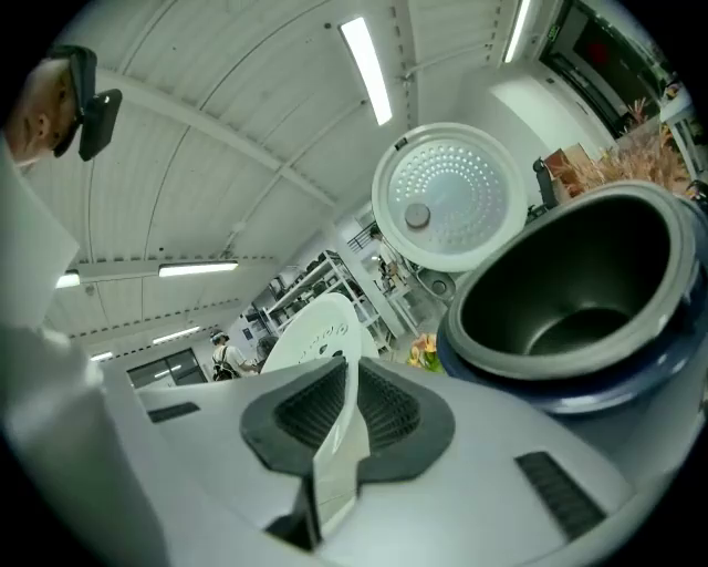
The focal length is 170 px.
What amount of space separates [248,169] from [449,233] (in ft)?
7.051

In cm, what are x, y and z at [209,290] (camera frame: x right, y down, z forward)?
(-304.3, 28.8, 289.9)

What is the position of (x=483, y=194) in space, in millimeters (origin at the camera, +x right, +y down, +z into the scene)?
(215, -136, 216)

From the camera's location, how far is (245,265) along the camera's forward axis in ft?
9.237

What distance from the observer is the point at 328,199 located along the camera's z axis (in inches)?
105.99

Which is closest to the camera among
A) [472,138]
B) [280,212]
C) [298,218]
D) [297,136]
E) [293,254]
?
[472,138]

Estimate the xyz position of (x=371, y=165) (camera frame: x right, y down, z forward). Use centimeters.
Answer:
(32.9, -202.9, 270.0)

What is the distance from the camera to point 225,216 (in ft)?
5.975

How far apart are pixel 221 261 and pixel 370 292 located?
247.0 centimetres

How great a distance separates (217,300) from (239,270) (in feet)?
4.136

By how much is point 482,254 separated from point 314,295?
119.78 inches

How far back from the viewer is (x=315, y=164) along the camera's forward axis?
80.35 inches

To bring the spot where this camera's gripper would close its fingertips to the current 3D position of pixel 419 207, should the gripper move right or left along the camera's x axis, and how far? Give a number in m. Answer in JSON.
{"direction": "right", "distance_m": 0.119}

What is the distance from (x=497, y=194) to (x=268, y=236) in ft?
10.512

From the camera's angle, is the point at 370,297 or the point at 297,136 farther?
the point at 370,297

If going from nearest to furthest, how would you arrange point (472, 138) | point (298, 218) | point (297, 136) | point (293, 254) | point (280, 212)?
point (472, 138)
point (297, 136)
point (280, 212)
point (298, 218)
point (293, 254)

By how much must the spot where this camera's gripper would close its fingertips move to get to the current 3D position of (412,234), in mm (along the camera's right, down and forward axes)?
(109, -127, 169)

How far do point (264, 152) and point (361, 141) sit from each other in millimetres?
1430

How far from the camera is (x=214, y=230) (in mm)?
1875

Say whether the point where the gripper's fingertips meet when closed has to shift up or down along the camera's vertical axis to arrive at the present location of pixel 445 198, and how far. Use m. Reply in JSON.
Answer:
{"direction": "up", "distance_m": 0.185}

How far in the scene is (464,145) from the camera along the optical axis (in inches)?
8.39

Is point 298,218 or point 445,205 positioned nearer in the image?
point 445,205

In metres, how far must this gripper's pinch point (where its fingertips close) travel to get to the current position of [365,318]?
2.680

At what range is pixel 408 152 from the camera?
0.256 metres

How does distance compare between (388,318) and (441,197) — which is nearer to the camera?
(441,197)

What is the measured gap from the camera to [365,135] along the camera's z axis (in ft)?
6.514

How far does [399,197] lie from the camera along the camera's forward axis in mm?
277
